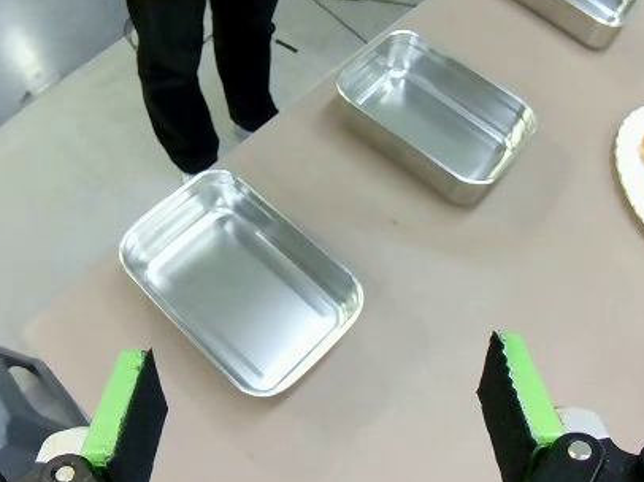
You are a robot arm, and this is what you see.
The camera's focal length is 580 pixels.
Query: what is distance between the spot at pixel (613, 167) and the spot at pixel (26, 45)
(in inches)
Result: 77.5 in.
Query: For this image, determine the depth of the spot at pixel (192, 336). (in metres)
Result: 0.433 m.
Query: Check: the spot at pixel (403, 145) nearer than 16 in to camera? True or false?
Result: False.
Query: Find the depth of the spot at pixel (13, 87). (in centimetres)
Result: 173.5 cm.
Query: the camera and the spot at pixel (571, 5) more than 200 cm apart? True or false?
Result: False.
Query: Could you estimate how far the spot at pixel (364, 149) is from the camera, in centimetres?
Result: 57.7 cm.
